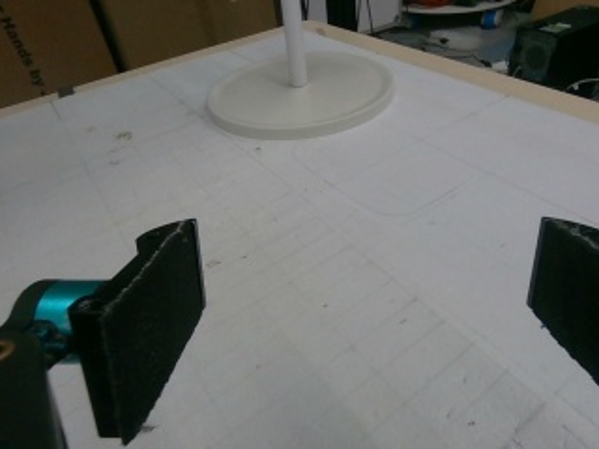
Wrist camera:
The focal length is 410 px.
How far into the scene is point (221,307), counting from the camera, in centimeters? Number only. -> 24
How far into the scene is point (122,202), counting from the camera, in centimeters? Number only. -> 34
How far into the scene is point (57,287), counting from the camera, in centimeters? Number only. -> 8
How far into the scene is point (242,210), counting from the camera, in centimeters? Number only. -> 31
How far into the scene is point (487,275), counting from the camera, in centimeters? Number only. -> 23
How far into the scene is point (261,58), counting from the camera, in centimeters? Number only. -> 57
